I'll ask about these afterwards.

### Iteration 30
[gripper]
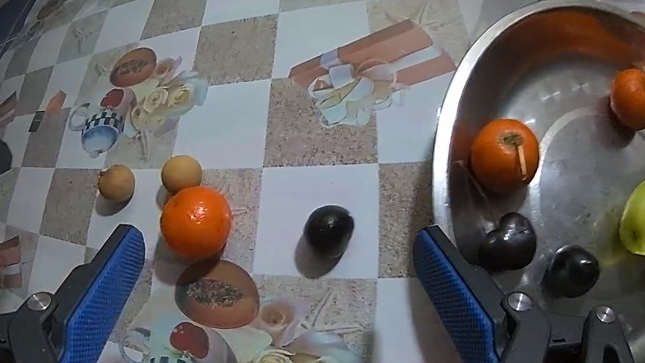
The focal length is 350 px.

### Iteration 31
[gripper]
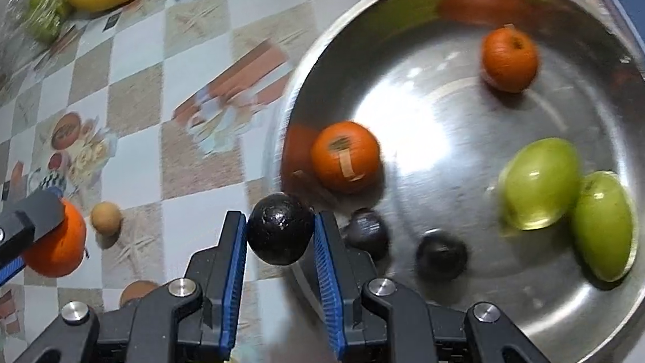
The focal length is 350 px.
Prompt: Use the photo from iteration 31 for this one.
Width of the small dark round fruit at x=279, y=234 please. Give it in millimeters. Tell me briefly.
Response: Around 23 millimeters across.

